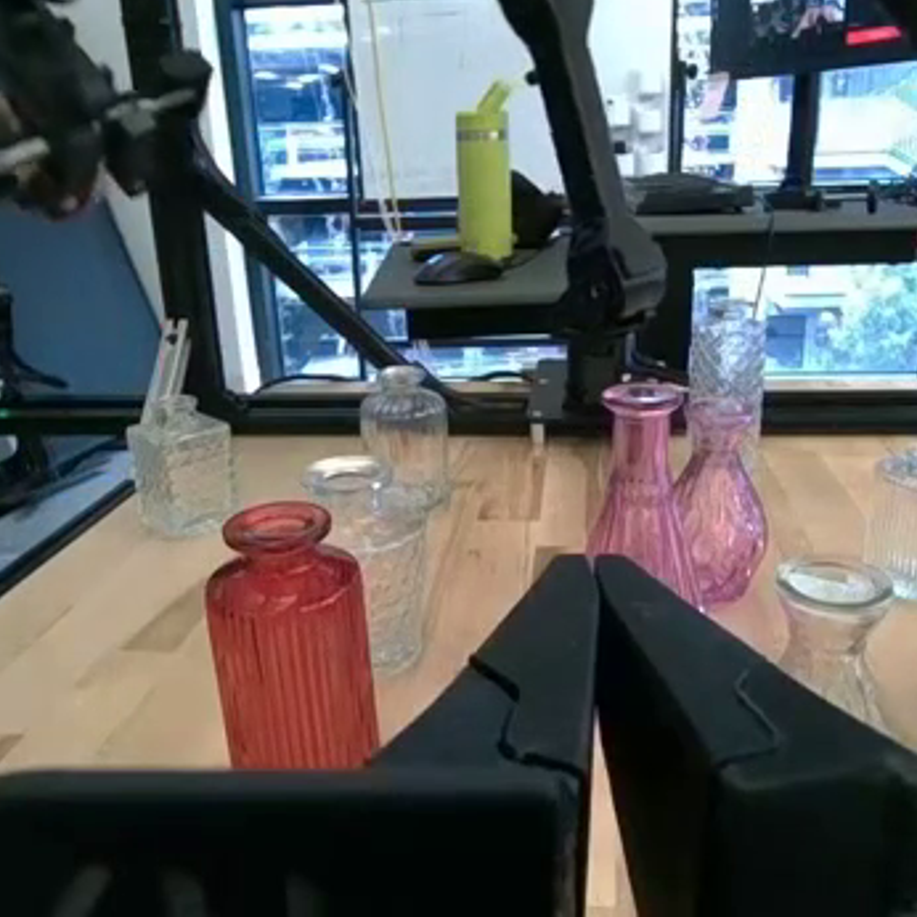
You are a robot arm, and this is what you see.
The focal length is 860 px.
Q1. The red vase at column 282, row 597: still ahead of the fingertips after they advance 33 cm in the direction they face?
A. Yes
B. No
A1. B. No

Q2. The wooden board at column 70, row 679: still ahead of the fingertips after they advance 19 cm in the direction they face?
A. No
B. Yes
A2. B. Yes

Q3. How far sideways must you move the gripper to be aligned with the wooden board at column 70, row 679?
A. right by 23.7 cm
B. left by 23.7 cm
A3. B. left by 23.7 cm

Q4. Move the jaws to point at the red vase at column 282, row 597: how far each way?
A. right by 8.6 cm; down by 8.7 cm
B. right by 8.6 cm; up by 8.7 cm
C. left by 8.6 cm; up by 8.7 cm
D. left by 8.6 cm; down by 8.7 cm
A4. D. left by 8.6 cm; down by 8.7 cm

